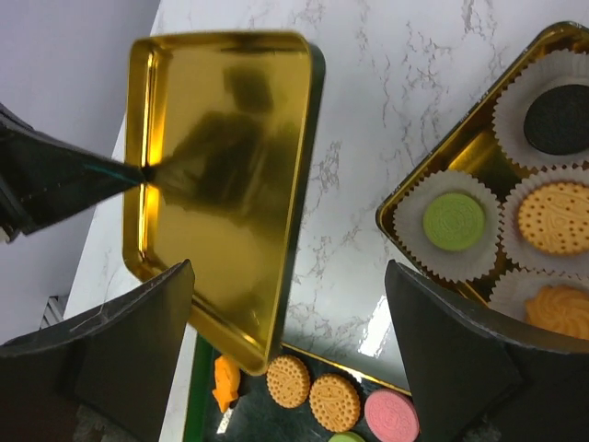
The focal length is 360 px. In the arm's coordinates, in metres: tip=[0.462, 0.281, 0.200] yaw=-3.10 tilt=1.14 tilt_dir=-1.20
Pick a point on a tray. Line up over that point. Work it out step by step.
Tray: pixel (469, 149)
Where the gripper would land: (418, 276)
Offset right in the picture: about 0.050 m
Offset up in the picture: about 0.094 m
Picture right, in the arm's axes = (cos(yaw), sin(yaw)) = (cos(-3.10), sin(-3.10)) = (-0.999, -0.042)
Picture up, in the arm's axes = (-sin(yaw), cos(yaw)) = (0.042, -0.999)
Move = offset right * picture right + offset up * picture up = 0.050 * (-0.999, -0.042) + 0.094 * (0.042, -0.999) = (-0.046, -0.096) m
Goal = tip + move = (0.462, 0.281) + (-0.046, -0.096) = (0.416, 0.185) m
Length of the move = sqrt((-0.046)^2 + (-0.096)^2) = 0.106 m
Lined up to begin with (within 0.02 m)? 0.106 >= 0.02, so no
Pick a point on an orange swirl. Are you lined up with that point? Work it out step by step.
Orange swirl: pixel (559, 308)
Where the gripper would land: (418, 276)
Offset right in the picture: about 0.093 m
Offset up in the picture: about -0.022 m
Picture right, in the arm's axes = (cos(yaw), sin(yaw)) = (cos(-3.10), sin(-3.10)) = (-0.999, -0.042)
Picture up, in the arm's axes = (-sin(yaw), cos(yaw)) = (0.042, -0.999)
Move = offset right * picture right + offset up * picture up = 0.093 * (-0.999, -0.042) + (-0.022) * (0.042, -0.999) = (-0.094, 0.018) m
Goal = tip + move = (0.462, 0.281) + (-0.094, 0.018) = (0.368, 0.299) m
Length of the move = sqrt((-0.094)^2 + 0.018^2) = 0.096 m
Lined up (within 0.02 m)? 0.096 >= 0.02, so no
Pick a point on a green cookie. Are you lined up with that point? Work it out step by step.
Green cookie: pixel (455, 216)
Where the gripper would land: (418, 276)
Offset right in the picture: about 0.035 m
Offset up in the picture: about 0.045 m
Picture right, in the arm's axes = (cos(yaw), sin(yaw)) = (cos(-3.10), sin(-3.10)) = (-0.999, -0.042)
Picture up, in the arm's axes = (-sin(yaw), cos(yaw)) = (0.042, -0.999)
Move = offset right * picture right + offset up * picture up = 0.035 * (-0.999, -0.042) + 0.045 * (0.042, -0.999) = (-0.033, -0.046) m
Goal = tip + move = (0.462, 0.281) + (-0.033, -0.046) = (0.429, 0.235) m
Length of the move = sqrt((-0.033)^2 + (-0.046)^2) = 0.057 m
Lined up (within 0.02 m)? 0.057 >= 0.02, so no
